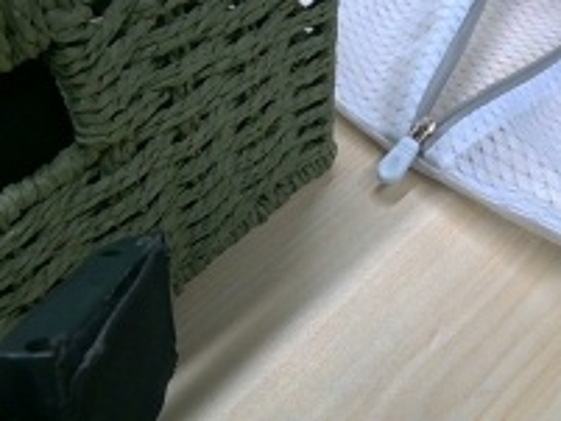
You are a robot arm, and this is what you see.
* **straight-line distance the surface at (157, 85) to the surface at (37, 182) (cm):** 3.5
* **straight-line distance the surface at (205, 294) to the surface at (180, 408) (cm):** 3.9
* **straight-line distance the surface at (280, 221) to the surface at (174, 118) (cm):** 7.4
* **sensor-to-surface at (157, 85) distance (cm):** 14.6
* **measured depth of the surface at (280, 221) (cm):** 22.0
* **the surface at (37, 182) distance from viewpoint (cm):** 14.0
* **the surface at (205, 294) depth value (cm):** 20.3
